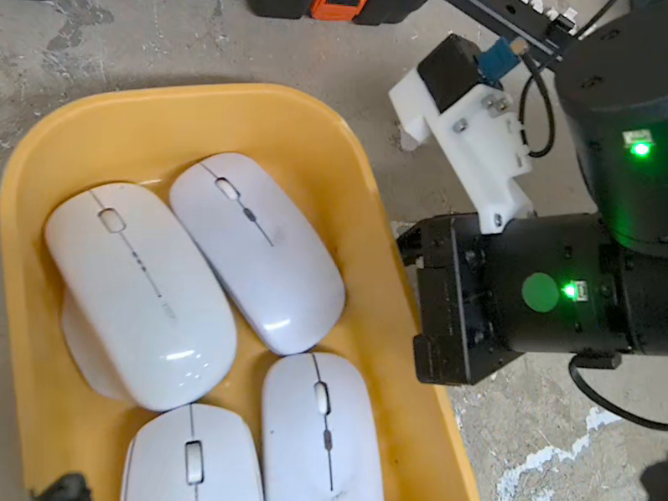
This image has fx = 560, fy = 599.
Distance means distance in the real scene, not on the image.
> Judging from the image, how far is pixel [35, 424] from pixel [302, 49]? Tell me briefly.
roughly 26.6 cm
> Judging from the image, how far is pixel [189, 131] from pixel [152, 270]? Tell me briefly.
roughly 7.6 cm
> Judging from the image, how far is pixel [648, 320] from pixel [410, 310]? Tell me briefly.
roughly 10.5 cm
